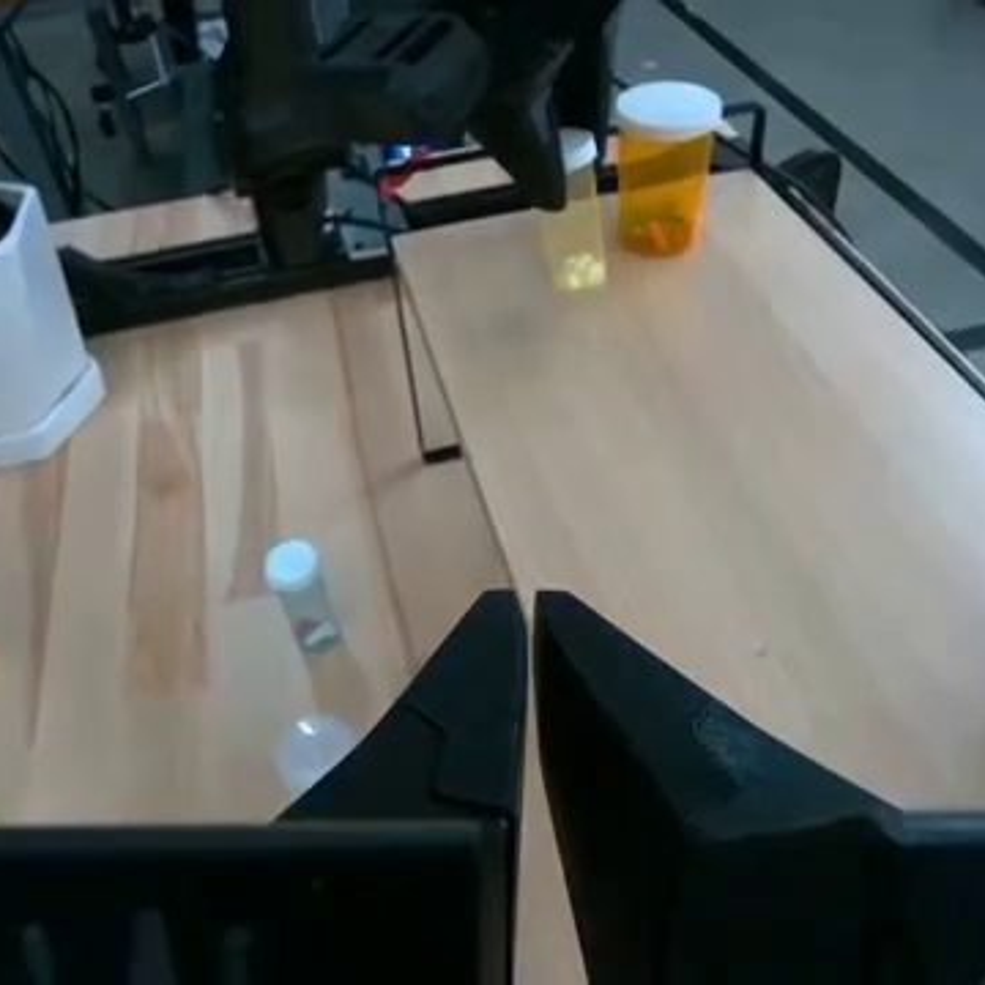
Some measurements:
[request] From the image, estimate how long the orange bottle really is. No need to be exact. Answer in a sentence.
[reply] That's around 76 mm.
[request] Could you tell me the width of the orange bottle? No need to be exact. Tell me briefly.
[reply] roughly 39 mm
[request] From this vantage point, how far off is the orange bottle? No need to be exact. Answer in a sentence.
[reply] That's 389 mm.
